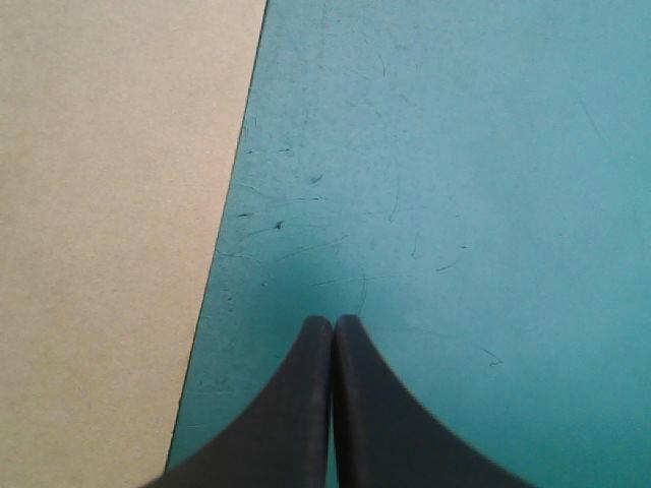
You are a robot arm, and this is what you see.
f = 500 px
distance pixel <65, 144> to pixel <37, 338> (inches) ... 4.0
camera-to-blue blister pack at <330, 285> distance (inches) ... No blue blister pack in view
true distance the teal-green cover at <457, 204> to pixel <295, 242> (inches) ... 3.6
